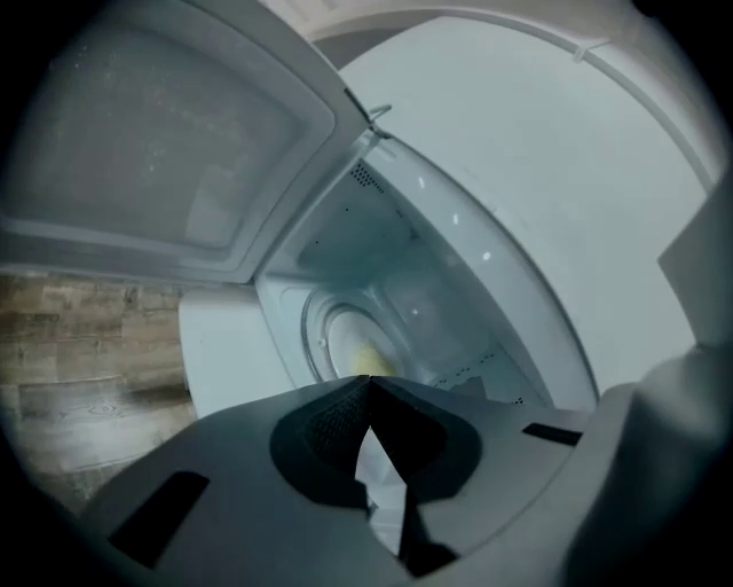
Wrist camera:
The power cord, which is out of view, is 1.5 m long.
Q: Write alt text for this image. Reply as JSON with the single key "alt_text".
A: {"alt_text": "Fisheye view of a gripper reaching toward the inside of an open white microwave"}
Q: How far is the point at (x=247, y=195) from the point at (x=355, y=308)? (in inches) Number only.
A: 9.3
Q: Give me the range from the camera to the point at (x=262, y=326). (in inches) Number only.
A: 8.1
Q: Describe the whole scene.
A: A wide-angle camera looks past the dark-tipped jaws of a gripper into a white microwave with its door swung open. Inside, something pale yellow sits on the round turntable. Wood-look flooring shows at the left, and the corners of the picture are black.
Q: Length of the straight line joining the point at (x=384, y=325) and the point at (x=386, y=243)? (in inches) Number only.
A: 6.6
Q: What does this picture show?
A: A gripper is held in front of an open microwave that has something pale yellow inside on its round turntable.
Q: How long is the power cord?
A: 1.5 m
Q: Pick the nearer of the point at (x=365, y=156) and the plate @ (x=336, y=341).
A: point at (x=365, y=156)
